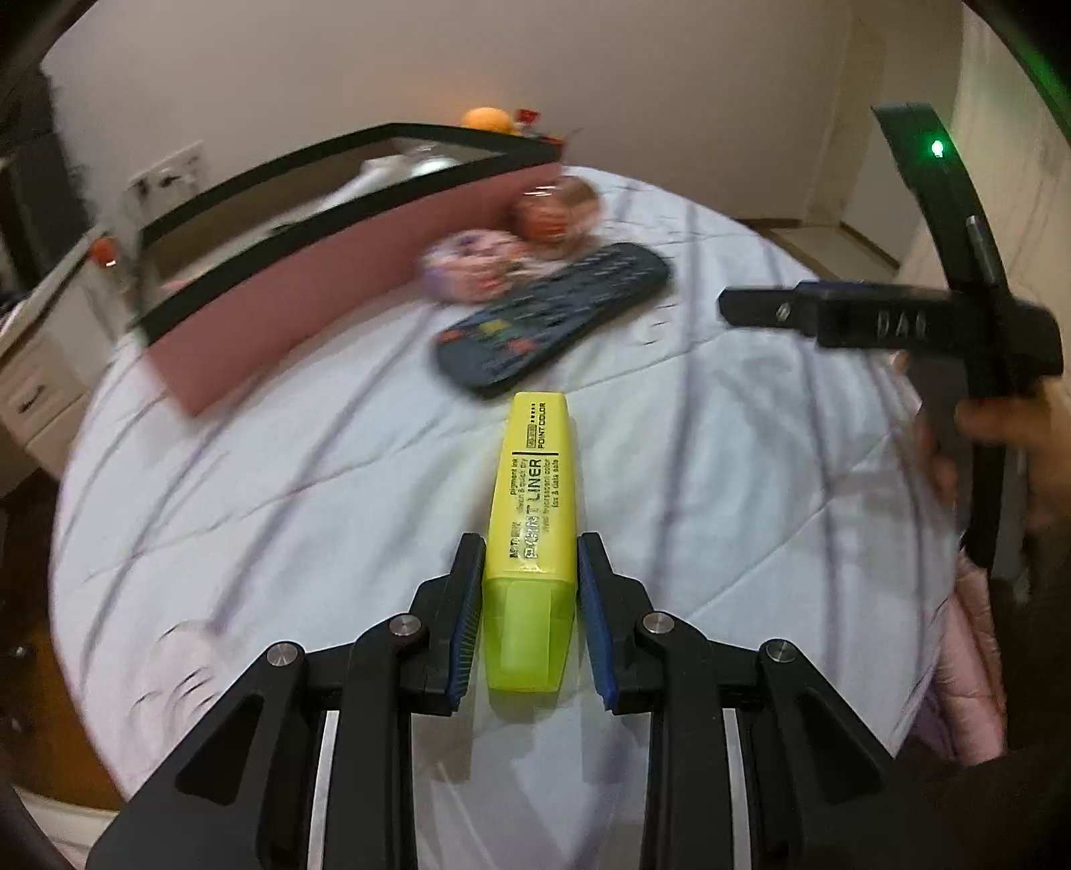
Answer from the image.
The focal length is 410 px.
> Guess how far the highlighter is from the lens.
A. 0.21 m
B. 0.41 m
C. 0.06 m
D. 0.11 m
D
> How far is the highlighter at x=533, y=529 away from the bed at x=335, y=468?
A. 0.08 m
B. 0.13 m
A
